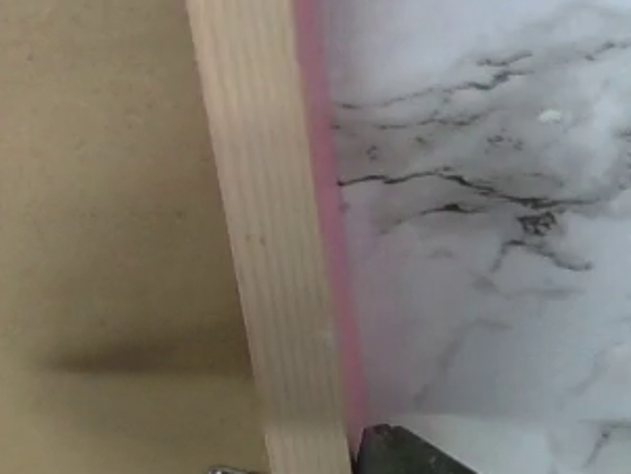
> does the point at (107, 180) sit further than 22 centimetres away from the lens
Nope.
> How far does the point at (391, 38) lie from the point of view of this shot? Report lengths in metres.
0.141 metres.
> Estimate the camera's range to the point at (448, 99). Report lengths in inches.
5.6 inches.
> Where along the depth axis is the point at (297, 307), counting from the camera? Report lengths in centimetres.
13.9 centimetres.
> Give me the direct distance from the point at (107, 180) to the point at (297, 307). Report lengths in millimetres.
46 millimetres.
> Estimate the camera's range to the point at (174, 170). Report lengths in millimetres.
153 millimetres.
